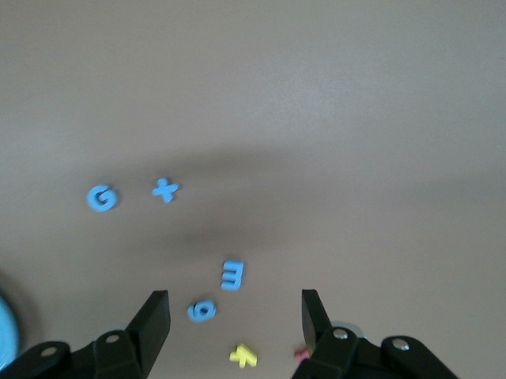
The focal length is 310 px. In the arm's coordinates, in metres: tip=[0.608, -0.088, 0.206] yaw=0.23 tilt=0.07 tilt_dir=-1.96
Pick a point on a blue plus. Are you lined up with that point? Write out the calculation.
Blue plus: at (164, 189)
Spot straight below the gripper: (251, 209)
Offset right in the image ≈ -0.104 m
Offset up in the image ≈ 0.026 m
Image right, in the arm's axes = (cos(yaw), sin(yaw)) = (cos(0.23), sin(0.23)) = (0.974, 0.228)
Image up, in the arm's axes = (-sin(yaw), cos(yaw)) = (-0.228, 0.974)
Move = offset right · image right + offset up · image up = -0.104 · (0.974, 0.228) + 0.026 · (-0.228, 0.974) = (-0.107, 0.002) m
Target = tip + move = (0.608, -0.088) + (-0.107, 0.002) = (0.501, -0.086) m
Length of the move = √((-0.107)² + 0.002²) = 0.107 m
Lined up (within 0.02 m)? 0.107 ≥ 0.02, so no
